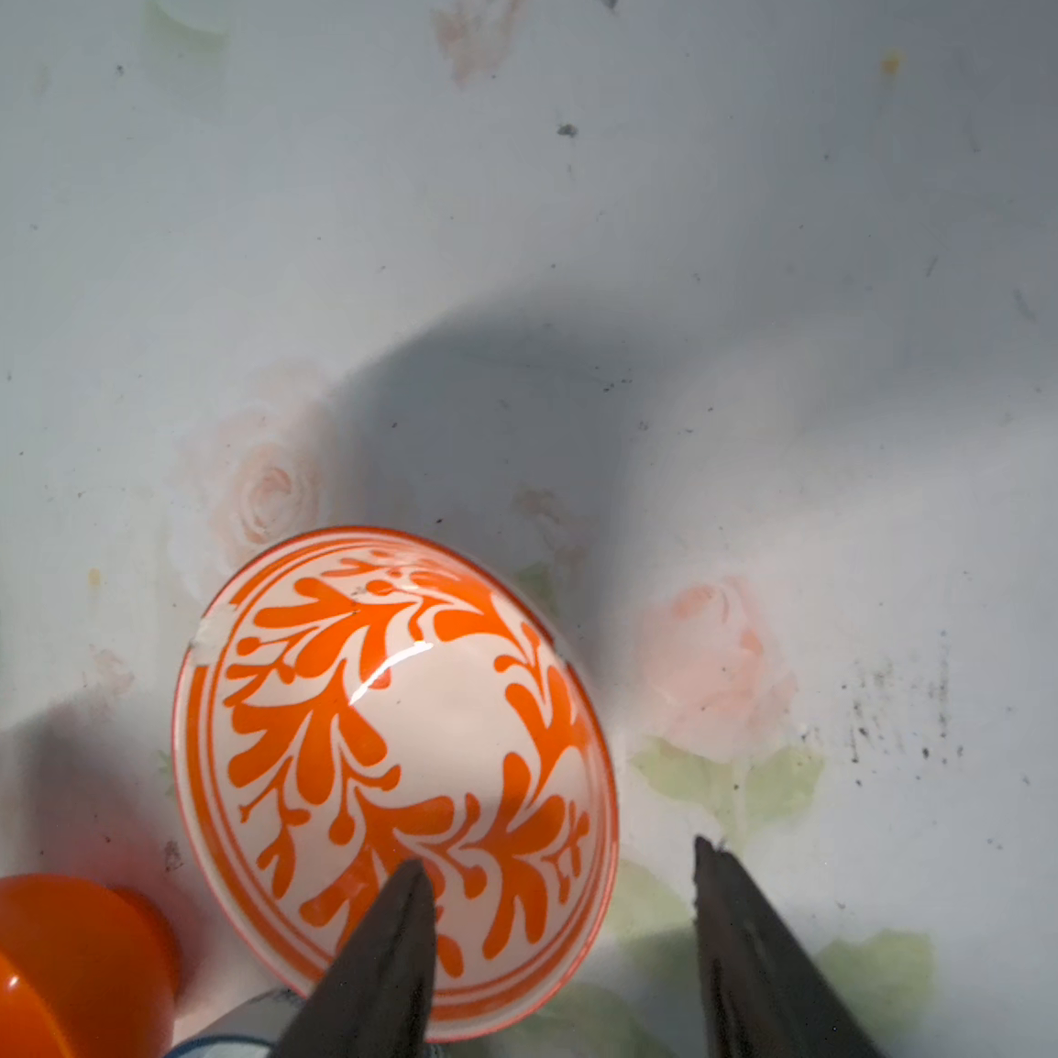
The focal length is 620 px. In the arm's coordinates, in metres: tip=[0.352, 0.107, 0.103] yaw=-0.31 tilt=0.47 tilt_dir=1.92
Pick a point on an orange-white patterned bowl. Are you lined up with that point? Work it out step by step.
Orange-white patterned bowl: at (385, 720)
Going straight down, the gripper lands at: (648, 679)
Offset right in the picture ≈ -0.078 m
Offset up in the picture ≈ -0.016 m
Picture right, in the arm's axes = (cos(yaw), sin(yaw)) = (cos(-0.31), sin(-0.31)) = (0.952, -0.305)
Picture up, in the arm's axes = (-sin(yaw), cos(yaw)) = (0.305, 0.952)
Move = offset right * picture right + offset up * picture up = -0.078 * (0.952, -0.305) + (-0.016) * (0.305, 0.952) = (-0.079, 0.009) m
New position = tip + move = (0.352, 0.107) + (-0.079, 0.009) = (0.273, 0.116) m
Distance to move = sqrt((-0.079)^2 + 0.009^2) = 0.080 m
Lined up (within 0.02 m)? 0.080 >= 0.02, so no
